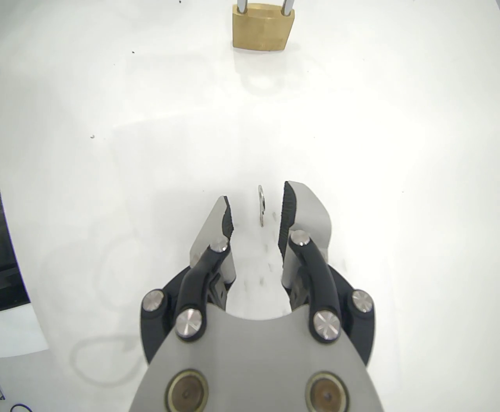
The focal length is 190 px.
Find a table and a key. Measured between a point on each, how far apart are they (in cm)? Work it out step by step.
Table: pixel (117, 117), depth ~ 14.4 cm
Key: pixel (261, 205), depth ~ 15.4 cm
Difference across the image ~ 13.7 cm
Depth difference = 15.4 - 14.4 = 1.0 cm
Straight-line distance = sqrt(difference across the image**2 + depth difference**2) = sqrt(13.7**2 + 1.0**2) = 13.7 cm
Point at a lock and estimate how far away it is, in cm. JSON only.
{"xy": [263, 26], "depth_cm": 13.2}
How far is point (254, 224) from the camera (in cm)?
15.3
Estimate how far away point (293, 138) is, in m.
0.158
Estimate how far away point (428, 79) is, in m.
0.172
